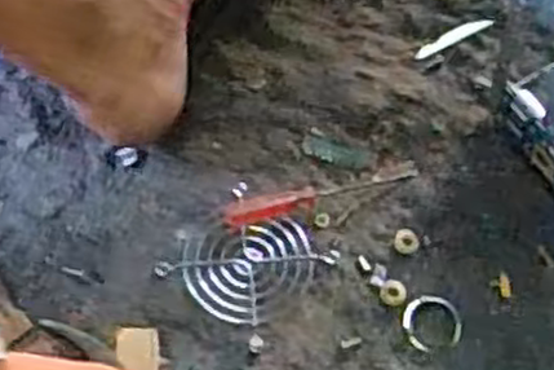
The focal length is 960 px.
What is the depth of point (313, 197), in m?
0.578
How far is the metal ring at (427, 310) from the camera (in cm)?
55.3
